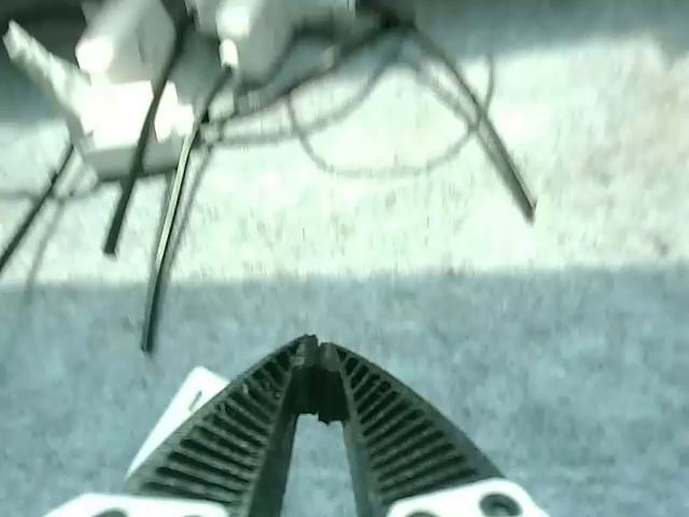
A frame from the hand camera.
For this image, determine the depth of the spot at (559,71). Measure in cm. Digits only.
23.2
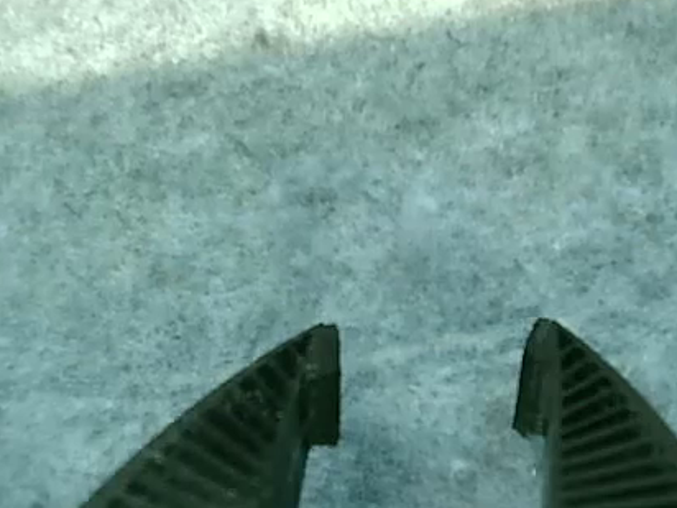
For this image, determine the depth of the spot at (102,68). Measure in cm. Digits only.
16.6
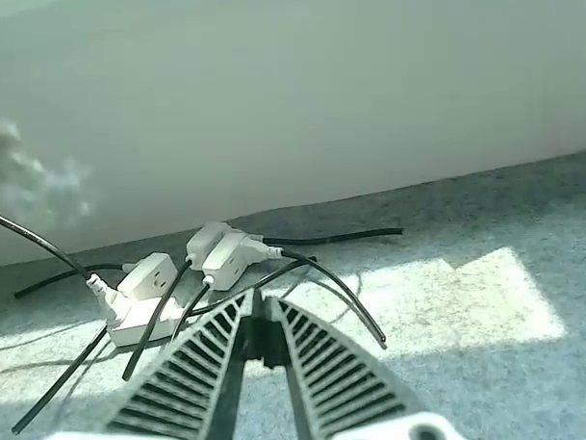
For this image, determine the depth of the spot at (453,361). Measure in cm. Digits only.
28.6
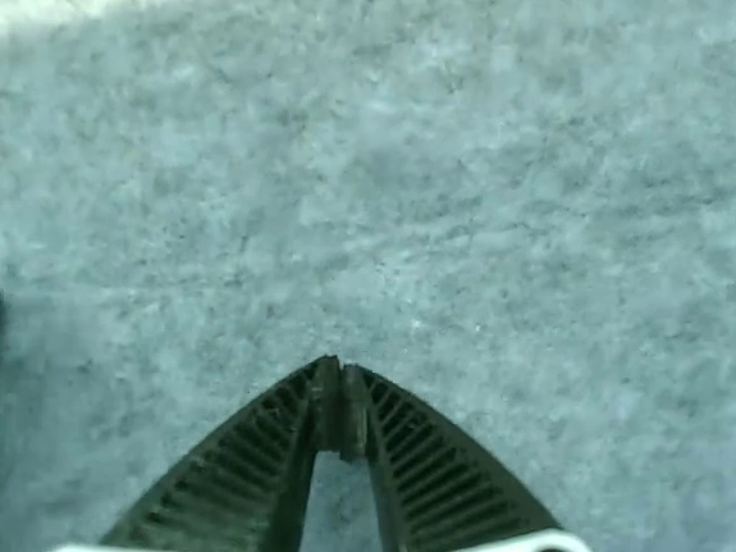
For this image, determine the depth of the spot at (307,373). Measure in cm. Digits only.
12.1
